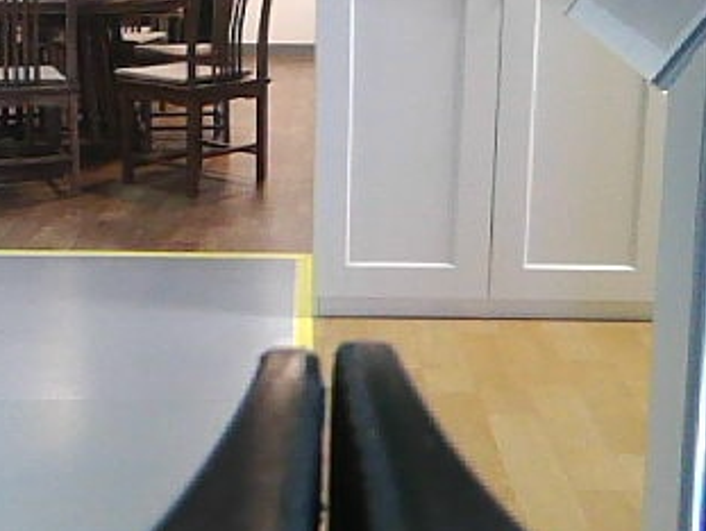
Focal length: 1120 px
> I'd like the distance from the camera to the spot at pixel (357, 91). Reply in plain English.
The distance from the camera to the spot at pixel (357, 91) is 2.93 meters.
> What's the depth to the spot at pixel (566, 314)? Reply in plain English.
The spot at pixel (566, 314) is at a depth of 3.10 meters.
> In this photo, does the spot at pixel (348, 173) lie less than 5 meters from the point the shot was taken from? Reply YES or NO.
YES
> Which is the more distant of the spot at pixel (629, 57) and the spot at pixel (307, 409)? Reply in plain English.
Given the spot at pixel (629, 57) and the spot at pixel (307, 409), the farther one from the lens is the spot at pixel (629, 57).
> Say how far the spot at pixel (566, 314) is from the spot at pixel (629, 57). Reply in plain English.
distance from the spot at pixel (566, 314) to the spot at pixel (629, 57) is roughly 2.41 meters
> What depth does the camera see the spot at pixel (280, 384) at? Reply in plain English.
As far as I can tell, the spot at pixel (280, 384) is 0.11 meters from the camera.
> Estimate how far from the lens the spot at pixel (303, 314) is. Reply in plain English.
The depth of the spot at pixel (303, 314) is 2.95 meters.
